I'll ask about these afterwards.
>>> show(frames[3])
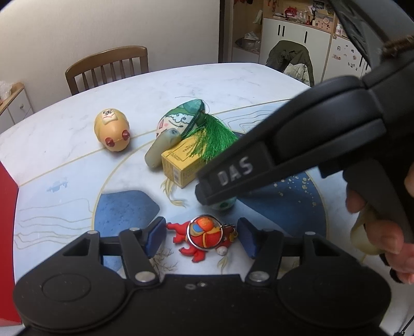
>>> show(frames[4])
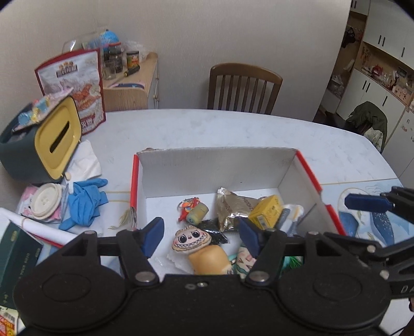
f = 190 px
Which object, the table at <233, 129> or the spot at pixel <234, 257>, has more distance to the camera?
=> Farther: the table at <233, 129>
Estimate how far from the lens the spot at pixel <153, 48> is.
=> Close to 891 millimeters.
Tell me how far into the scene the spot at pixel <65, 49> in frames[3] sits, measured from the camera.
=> Somewhere near 659 millimeters.
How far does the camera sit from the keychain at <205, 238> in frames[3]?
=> It's about 145 millimeters away.
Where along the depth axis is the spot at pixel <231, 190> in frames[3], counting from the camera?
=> Approximately 75 millimeters.
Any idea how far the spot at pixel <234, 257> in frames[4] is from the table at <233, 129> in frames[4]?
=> Approximately 361 millimeters.
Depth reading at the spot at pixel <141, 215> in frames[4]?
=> It's roughly 256 millimeters from the lens.
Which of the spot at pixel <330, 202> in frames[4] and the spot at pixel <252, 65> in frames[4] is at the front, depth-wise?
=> The spot at pixel <330, 202> in frames[4] is closer.
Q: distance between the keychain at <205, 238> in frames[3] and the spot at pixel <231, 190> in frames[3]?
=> That's roughly 82 millimeters.
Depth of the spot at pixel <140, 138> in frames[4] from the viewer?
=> It's roughly 458 millimeters from the lens.
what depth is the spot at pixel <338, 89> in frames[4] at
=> Looks like 2142 millimeters.
